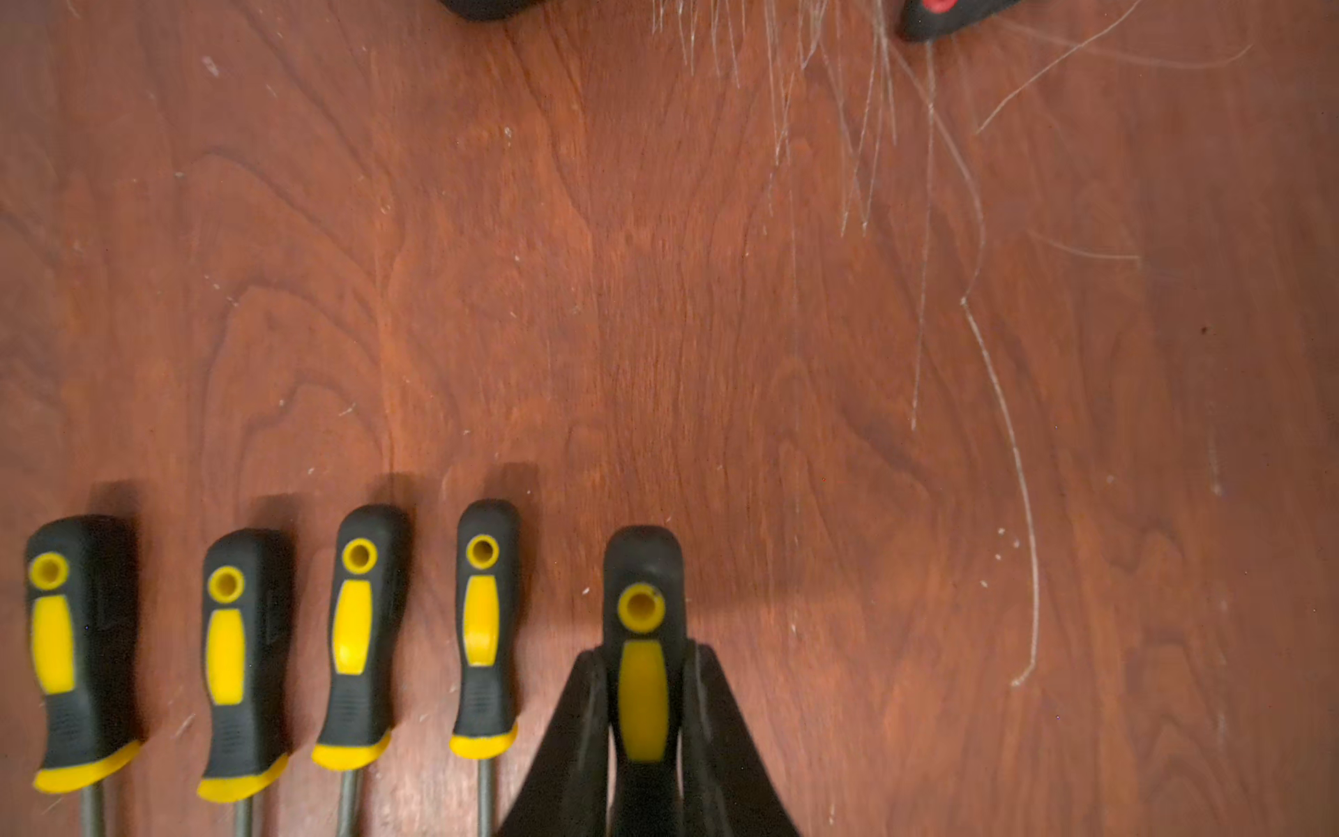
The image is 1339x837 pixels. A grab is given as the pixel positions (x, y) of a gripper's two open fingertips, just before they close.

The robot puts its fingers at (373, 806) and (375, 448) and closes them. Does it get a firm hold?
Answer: Yes

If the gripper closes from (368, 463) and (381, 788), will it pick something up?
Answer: Yes

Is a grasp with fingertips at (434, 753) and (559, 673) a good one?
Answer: Yes

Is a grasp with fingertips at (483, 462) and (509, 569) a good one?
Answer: No

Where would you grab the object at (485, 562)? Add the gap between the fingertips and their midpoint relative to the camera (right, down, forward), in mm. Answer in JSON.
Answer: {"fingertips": [[490, 769], [522, 476]], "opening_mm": 74, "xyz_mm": [-41, 54, 131]}

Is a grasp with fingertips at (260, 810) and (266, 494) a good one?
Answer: Yes

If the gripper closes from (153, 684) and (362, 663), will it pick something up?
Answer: No

